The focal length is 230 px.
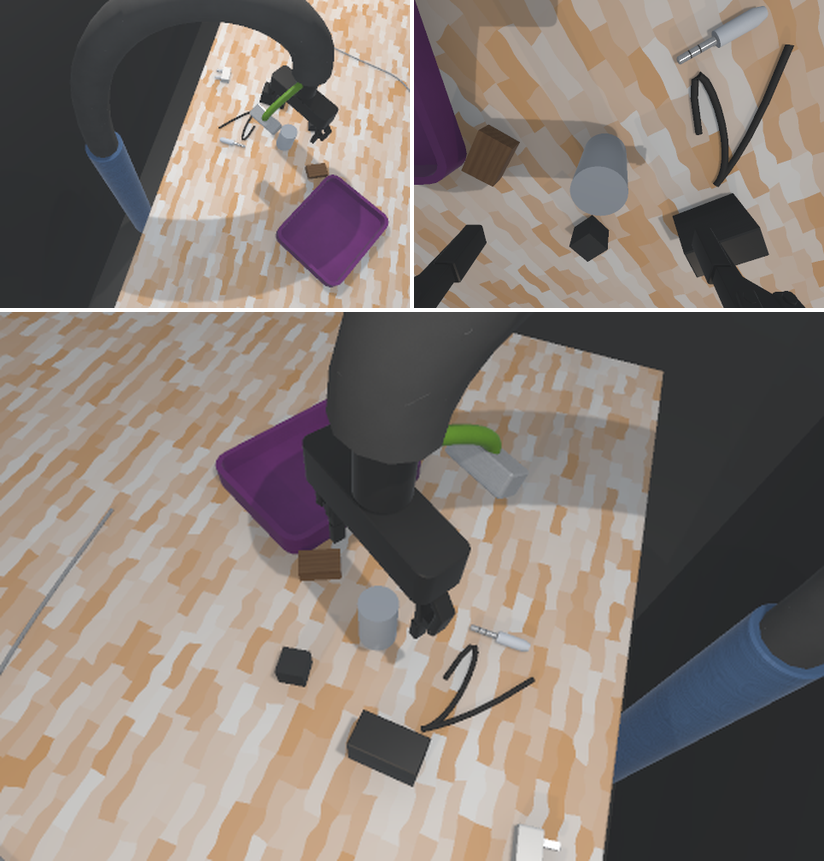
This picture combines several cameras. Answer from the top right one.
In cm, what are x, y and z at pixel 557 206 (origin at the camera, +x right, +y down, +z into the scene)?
(-6.5, 5.5, 23.8)

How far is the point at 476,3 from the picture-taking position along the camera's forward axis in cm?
16.4

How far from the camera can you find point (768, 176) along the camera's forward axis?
22.1 centimetres

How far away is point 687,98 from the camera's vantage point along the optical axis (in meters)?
0.191

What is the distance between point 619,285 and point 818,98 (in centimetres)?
28.4

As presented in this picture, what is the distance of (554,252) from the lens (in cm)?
26.5

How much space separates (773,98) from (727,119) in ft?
0.127

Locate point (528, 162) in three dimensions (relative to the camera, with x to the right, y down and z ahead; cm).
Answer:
(-8.7, 0.9, 21.7)

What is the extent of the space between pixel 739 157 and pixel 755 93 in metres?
0.055

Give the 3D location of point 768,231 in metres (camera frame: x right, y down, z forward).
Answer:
(0.162, 0.083, 0.249)

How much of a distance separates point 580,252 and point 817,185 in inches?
9.52

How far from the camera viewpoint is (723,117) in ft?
0.631

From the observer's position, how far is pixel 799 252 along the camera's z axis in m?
0.261

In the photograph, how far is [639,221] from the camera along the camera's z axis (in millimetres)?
245

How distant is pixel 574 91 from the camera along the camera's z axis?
0.621 feet

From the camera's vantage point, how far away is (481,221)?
247 millimetres
